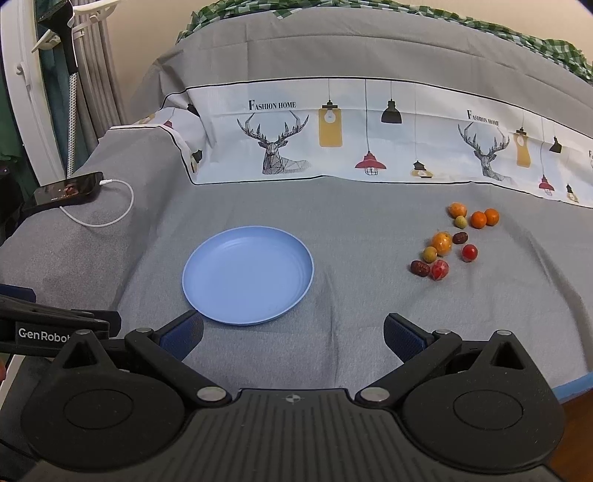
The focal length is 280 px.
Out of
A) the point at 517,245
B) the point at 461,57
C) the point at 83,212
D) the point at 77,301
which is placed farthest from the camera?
the point at 461,57

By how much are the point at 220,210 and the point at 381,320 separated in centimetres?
39.3

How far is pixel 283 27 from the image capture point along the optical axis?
57.5cm

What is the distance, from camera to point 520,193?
0.57 meters

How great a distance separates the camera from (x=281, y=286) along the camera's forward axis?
0.41 m

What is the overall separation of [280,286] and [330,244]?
12.4 cm

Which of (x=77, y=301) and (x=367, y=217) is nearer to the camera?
(x=77, y=301)

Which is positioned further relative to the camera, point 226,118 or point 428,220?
point 226,118

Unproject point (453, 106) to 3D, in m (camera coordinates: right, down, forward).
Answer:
(0.442, -0.400, 0.608)

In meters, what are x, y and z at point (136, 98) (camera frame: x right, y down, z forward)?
(-0.519, -0.495, 0.703)

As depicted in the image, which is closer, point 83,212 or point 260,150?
point 83,212

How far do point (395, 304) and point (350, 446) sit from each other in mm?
359

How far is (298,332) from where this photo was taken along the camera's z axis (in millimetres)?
351

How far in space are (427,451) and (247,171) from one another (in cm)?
70.2

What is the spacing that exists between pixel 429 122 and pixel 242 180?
528 mm

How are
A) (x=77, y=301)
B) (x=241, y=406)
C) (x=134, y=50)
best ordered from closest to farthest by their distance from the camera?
1. (x=241, y=406)
2. (x=77, y=301)
3. (x=134, y=50)

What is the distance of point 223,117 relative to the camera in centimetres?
67.6

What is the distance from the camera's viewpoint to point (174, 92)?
675mm

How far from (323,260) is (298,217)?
0.414 ft

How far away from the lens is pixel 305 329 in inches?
13.93

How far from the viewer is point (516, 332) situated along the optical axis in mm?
308

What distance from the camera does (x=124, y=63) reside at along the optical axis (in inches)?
30.43

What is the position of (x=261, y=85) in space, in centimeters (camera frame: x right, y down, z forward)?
(-8.9, -44.7, 65.7)
